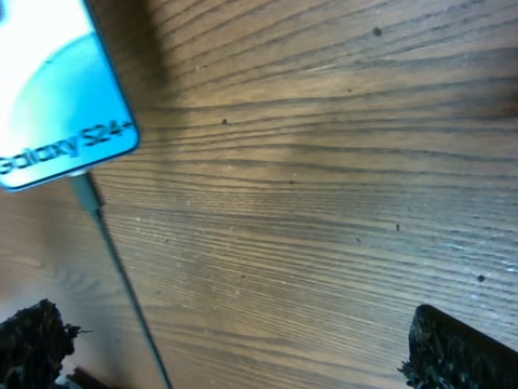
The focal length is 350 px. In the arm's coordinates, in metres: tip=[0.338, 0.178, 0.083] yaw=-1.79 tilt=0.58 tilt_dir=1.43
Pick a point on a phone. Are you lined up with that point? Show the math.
Phone: pixel (23, 82)
Going straight down, the gripper lands at: (351, 192)
Gap right in the image ~ -0.128 m
Gap up in the image ~ 0.047 m
Image right, in the arm's axes = (cos(yaw), sin(yaw)) = (cos(-1.79), sin(-1.79)) = (-0.217, -0.976)
Image up, in the arm's axes = (-sin(yaw), cos(yaw)) = (0.976, -0.217)
Move = gap right * image right + gap up * image up = -0.128 * (-0.217, -0.976) + 0.047 * (0.976, -0.217) = (0.074, 0.115) m
Goal = tip + move = (0.338, 0.178) + (0.074, 0.115) = (0.412, 0.293) m
Length of the move = sqrt(0.074**2 + 0.115**2) = 0.137 m
Lined up (within 0.02 m)? 0.137 >= 0.02, so no
